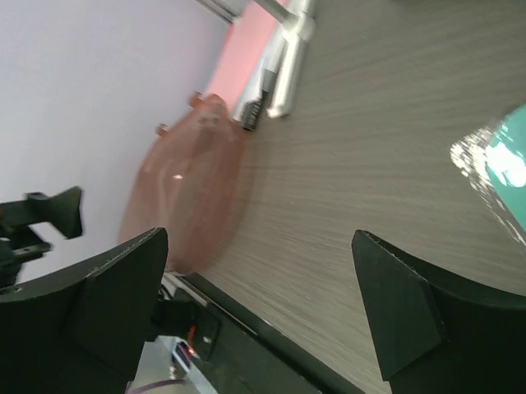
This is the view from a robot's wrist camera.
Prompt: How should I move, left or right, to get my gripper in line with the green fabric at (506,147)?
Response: Right

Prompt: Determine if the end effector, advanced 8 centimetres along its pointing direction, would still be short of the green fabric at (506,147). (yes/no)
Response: Yes

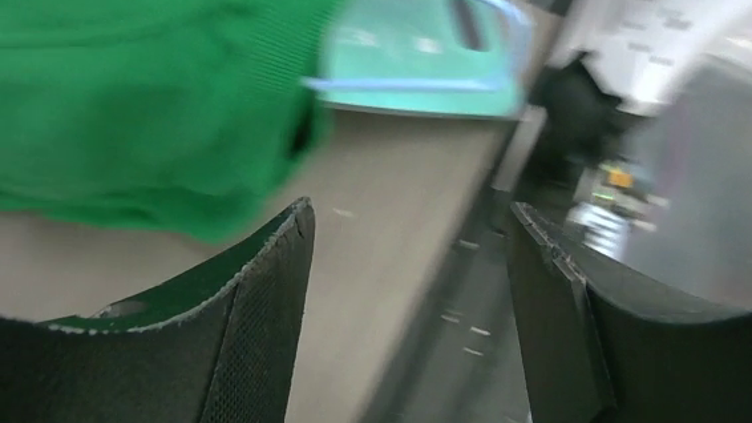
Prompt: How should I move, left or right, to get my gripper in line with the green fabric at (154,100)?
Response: Left

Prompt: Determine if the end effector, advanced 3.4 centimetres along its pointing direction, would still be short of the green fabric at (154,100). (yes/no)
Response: Yes

